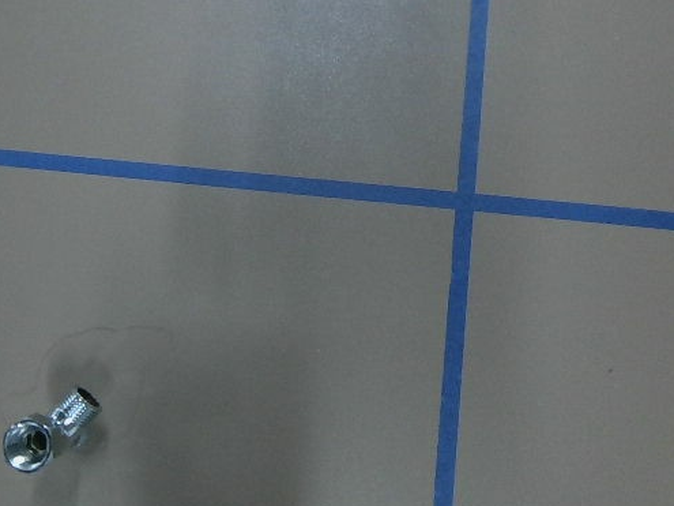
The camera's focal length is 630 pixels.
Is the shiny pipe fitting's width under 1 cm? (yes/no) No.
